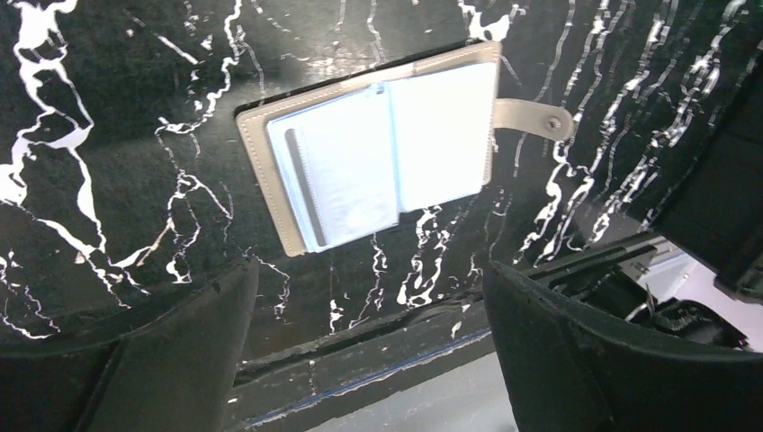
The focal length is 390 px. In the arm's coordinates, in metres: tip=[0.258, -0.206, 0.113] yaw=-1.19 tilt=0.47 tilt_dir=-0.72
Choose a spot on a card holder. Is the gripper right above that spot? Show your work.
Card holder: pixel (369, 148)
Where the gripper would land: (302, 159)
Gap right in the image ~ 0.040 m
Gap up in the image ~ -0.002 m
Image right, in the arm's axes = (cos(yaw), sin(yaw)) = (cos(-1.19), sin(-1.19)) = (0.372, -0.928)
Image up, in the arm's axes = (-sin(yaw), cos(yaw)) = (0.928, 0.372)
Move = gap right * image right + gap up * image up = 0.040 * (0.372, -0.928) + (-0.002) * (0.928, 0.372) = (0.013, -0.038) m
Goal = tip + move = (0.258, -0.206) + (0.013, -0.038) = (0.271, -0.244) m
Length of the move = sqrt(0.013**2 + (-0.038)**2) = 0.040 m
Lined up (within 0.02 m)? 0.040 >= 0.02, so no
